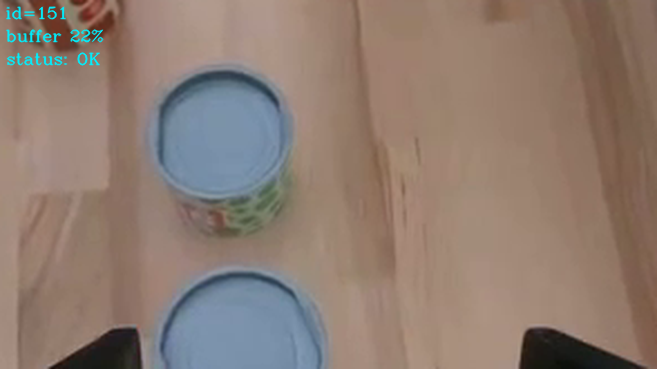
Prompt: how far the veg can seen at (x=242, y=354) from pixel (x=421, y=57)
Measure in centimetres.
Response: about 20.8 centimeters

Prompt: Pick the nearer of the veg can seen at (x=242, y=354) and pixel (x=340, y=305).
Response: the veg can seen at (x=242, y=354)

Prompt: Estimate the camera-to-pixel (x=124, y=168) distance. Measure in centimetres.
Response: about 36.9 centimeters

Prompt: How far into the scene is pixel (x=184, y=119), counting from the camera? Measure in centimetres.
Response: about 32.4 centimeters

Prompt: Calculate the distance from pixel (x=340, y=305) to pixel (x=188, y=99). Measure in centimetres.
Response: about 12.2 centimeters

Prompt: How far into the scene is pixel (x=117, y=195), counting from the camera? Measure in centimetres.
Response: about 36.4 centimeters

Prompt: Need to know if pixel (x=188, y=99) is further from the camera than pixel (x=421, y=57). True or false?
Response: false

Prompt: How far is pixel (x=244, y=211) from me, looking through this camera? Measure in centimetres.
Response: about 33.2 centimeters

